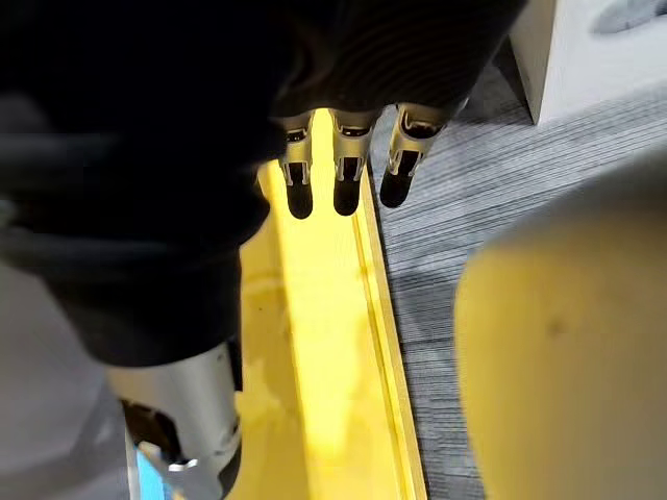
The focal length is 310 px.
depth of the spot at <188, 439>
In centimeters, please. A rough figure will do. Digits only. 7
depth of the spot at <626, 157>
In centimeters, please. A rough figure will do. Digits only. 43
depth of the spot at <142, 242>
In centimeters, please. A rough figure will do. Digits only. 5
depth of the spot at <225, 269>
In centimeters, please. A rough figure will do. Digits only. 6
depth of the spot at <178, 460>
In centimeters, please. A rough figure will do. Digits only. 8
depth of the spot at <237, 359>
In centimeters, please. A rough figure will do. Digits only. 8
